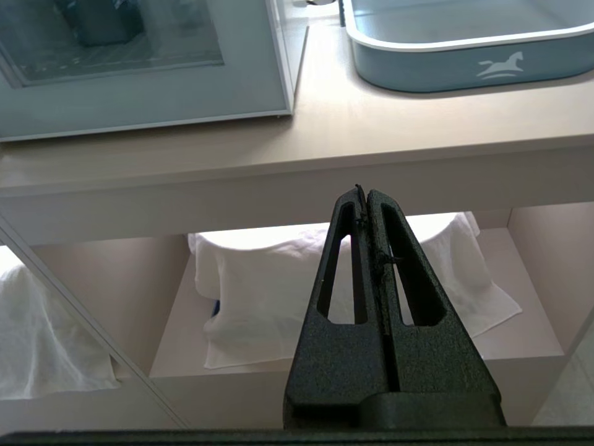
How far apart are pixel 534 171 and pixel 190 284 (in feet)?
2.615

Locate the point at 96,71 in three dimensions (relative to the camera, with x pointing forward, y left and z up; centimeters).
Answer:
(47.4, 22.4, 17.1)

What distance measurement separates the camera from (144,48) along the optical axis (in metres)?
0.451

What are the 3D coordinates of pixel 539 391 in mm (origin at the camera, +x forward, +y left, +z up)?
(825, -528, -367)

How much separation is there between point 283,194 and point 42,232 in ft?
1.064

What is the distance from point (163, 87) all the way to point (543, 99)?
1.463 feet

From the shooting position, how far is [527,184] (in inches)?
17.56

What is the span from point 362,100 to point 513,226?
1.992 feet

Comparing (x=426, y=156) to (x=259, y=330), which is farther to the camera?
(x=259, y=330)

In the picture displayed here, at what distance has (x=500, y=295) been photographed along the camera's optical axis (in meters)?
0.824

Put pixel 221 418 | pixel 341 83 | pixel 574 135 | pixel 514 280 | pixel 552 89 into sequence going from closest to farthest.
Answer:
pixel 574 135, pixel 552 89, pixel 341 83, pixel 514 280, pixel 221 418

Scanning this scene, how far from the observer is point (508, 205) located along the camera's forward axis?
472mm

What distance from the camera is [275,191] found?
1.545 ft

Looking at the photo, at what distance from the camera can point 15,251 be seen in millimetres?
590

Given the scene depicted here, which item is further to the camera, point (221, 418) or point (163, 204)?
point (221, 418)

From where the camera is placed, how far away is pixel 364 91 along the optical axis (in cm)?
52.8

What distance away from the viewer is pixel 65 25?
444mm

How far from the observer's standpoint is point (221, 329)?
2.746 ft

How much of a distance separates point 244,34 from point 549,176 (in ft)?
1.225

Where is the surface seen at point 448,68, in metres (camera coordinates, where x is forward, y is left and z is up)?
(0.479, -0.187, 0.190)

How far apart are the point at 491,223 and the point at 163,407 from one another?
893mm

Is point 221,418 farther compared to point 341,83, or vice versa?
point 221,418

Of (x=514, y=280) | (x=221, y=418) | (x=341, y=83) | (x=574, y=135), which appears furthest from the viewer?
(x=221, y=418)
